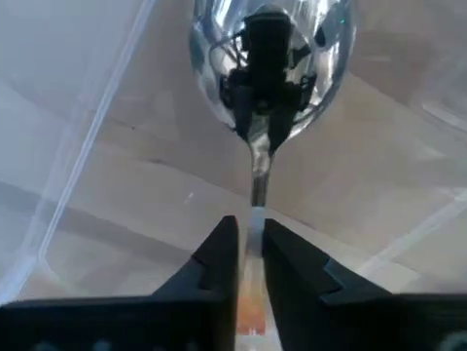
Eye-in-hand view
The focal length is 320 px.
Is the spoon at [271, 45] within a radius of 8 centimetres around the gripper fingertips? Yep
